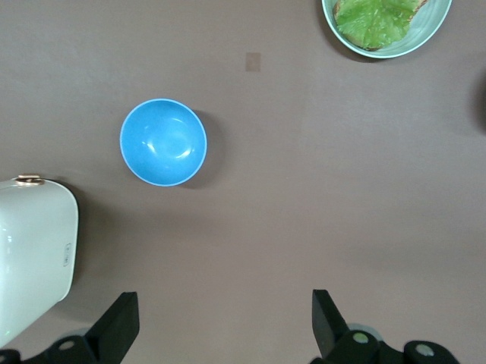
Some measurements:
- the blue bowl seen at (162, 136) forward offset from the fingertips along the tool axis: 340 millimeters
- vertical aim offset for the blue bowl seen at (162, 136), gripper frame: up 115 millimeters
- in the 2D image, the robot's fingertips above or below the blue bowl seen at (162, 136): below
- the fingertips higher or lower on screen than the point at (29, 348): higher
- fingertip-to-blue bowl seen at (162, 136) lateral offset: left 129 millimeters
